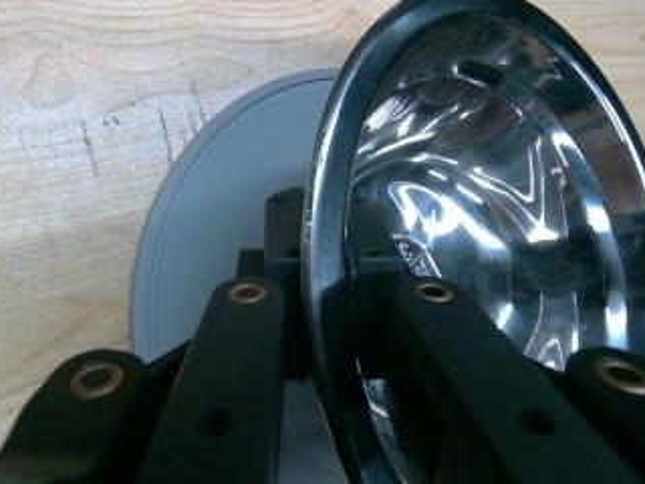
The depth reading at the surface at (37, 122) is 0.107 m.
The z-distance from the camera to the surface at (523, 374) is 0.060 m.
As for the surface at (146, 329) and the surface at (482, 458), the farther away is the surface at (146, 329).
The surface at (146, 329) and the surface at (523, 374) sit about 0.085 m from each other.
